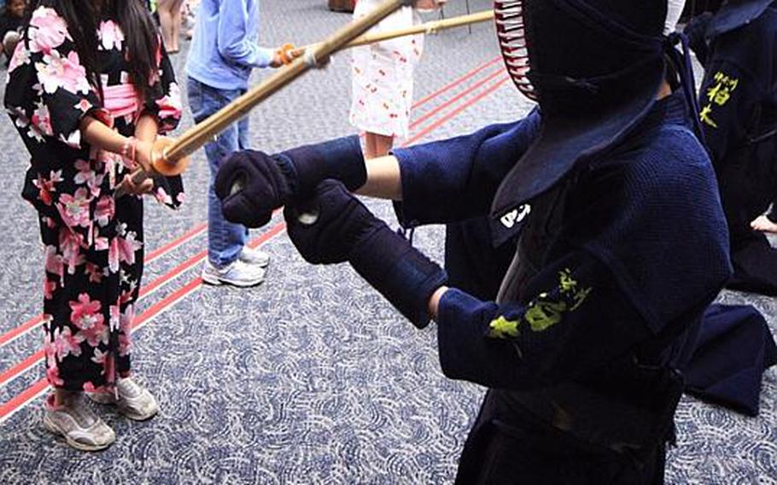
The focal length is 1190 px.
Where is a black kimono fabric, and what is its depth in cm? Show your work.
Pixel: (84, 194)
Edges: (53, 9), (97, 388)
Span in the image = √((97 - 53)² + (388 - 9)²) = 382 px
Physical span ≈ 93.1 cm
Distance from the camera = focal length × physical span / span in the image = 1190 × 93.1 / 382 = 290.0 cm
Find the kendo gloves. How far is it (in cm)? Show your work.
Pixel: (364, 248)
Edges: (287, 206), (430, 296)
Span in the image = √((430 - 287)² + (296 - 206)²) = 169 px
Physical span ≈ 28.7 cm
Distance from the camera = focal length × physical span / span in the image = 1190 × 28.7 / 169 = 202.1 cm
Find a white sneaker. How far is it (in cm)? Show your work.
Pixel: (78, 423)
Edges: (45, 403), (110, 445)
Span in the image = √((110 - 45)² + (445 - 403)²) = 77 px
Physical span ≈ 20.3 cm
Distance from the camera = focal length × physical span / span in the image = 1190 × 20.3 / 77 = 313.7 cm
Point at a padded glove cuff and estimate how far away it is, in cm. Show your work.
Pixel: (398, 272)
Edges: (363, 236), (429, 322)
Span in the image = √((429 - 363)² + (322 - 236)²) = 108 px
Physical span ≈ 18.3 cm
Distance from the camera = focal length × physical span / span in the image = 1190 × 18.3 / 108 = 201.6 cm
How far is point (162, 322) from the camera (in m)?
3.74
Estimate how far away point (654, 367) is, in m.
2.06
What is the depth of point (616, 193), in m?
1.89
